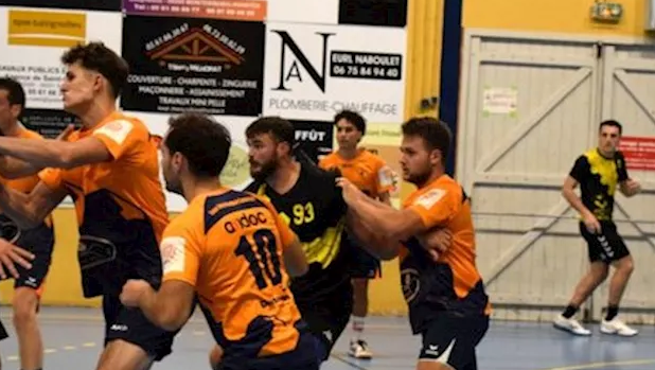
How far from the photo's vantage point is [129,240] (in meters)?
7.46

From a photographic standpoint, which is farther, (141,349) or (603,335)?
(603,335)

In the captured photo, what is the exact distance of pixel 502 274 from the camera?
59.8 ft

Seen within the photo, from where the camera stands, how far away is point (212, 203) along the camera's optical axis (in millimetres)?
5991

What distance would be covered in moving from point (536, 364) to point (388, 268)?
3.95m

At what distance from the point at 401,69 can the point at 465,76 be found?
0.71 metres

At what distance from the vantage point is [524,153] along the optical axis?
1830 centimetres

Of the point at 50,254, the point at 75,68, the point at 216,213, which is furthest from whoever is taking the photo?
the point at 50,254

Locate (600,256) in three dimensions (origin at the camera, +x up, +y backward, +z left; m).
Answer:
(-0.71, -16.82, -2.73)

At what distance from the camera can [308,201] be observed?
7.97 meters

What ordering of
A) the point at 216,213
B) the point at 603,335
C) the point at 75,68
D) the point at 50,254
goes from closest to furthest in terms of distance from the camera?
the point at 216,213 < the point at 75,68 < the point at 50,254 < the point at 603,335

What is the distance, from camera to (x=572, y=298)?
17386 mm

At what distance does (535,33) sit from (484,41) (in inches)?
22.4

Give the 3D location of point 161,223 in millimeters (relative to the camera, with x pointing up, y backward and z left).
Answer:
(-169, -7468, 735)

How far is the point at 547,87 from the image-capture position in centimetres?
1830

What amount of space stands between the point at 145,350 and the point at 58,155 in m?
0.88

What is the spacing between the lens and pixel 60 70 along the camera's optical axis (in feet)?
57.0

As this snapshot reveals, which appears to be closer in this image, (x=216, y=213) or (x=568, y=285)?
(x=216, y=213)

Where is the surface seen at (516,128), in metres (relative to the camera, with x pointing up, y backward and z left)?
(0.61, -18.27, -2.06)

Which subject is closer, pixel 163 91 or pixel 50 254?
pixel 50 254

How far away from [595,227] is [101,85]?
9732 mm

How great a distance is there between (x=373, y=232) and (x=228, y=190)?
1971 mm

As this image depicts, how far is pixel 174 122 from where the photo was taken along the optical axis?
6.19 m
